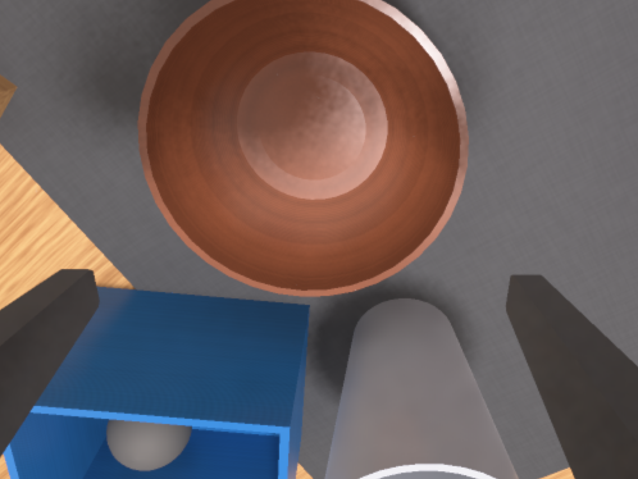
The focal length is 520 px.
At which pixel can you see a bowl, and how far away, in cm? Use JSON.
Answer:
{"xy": [302, 136], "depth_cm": 22.8}

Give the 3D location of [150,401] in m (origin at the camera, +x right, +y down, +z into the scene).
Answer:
(-0.066, 0.063, 0.210)

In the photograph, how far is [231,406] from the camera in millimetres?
210

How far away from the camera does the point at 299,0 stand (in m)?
0.18

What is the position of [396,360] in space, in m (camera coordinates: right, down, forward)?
(0.032, 0.050, 0.219)

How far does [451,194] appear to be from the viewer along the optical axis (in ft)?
0.64

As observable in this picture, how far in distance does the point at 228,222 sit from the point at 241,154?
0.101ft

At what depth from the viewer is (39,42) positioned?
22.3cm

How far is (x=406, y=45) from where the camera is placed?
0.18 metres

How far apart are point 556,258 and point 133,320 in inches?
8.11

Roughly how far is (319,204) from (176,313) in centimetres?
9.0

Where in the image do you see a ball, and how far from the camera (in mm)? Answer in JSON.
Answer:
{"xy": [146, 443], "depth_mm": 266}

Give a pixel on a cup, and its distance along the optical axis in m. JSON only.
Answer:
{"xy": [415, 428], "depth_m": 0.180}

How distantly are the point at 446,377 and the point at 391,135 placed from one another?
10.3 cm

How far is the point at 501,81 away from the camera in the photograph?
214 millimetres

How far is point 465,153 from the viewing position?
18.6 centimetres

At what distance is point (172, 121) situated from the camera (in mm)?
206

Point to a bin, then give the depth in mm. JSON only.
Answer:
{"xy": [176, 384], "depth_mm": 219}
